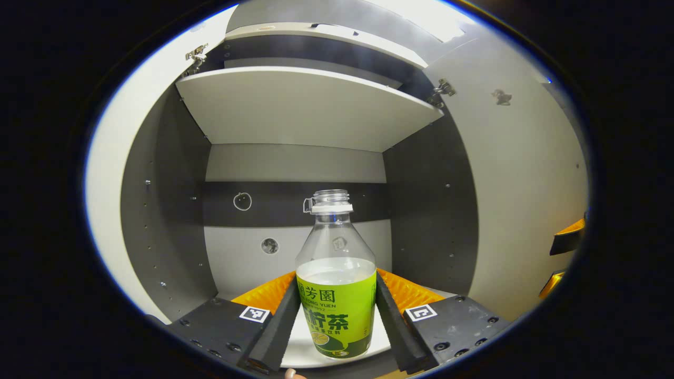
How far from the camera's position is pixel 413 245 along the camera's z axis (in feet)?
1.257

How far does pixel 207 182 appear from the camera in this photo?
1.032ft

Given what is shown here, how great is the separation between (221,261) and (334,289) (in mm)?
355

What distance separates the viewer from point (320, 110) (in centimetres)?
28.5

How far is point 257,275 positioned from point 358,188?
36.1 centimetres

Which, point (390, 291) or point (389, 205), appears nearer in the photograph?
point (390, 291)

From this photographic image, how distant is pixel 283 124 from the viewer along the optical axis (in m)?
0.320

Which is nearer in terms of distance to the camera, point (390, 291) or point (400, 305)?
point (400, 305)

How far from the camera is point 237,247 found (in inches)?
12.43

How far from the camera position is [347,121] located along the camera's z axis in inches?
13.14

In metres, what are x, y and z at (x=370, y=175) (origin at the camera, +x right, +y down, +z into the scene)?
(0.099, -0.052, 0.477)

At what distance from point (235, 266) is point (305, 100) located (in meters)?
0.423

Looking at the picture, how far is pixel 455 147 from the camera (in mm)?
266

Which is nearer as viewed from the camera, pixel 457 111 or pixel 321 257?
pixel 321 257

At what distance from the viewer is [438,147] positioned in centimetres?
31.1

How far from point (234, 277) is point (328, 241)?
1.181 feet

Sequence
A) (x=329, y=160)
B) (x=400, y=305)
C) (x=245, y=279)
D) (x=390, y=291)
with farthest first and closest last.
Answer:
1. (x=329, y=160)
2. (x=245, y=279)
3. (x=390, y=291)
4. (x=400, y=305)

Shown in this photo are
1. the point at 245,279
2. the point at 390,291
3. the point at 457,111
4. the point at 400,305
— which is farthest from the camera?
the point at 245,279

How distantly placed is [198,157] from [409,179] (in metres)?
0.511

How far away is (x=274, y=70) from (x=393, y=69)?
317 mm

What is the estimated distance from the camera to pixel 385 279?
0.119 m

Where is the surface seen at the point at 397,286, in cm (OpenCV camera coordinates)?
(4.7, 8.3, 10.4)

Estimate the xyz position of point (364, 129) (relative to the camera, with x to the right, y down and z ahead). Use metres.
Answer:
(0.064, -0.164, 0.367)
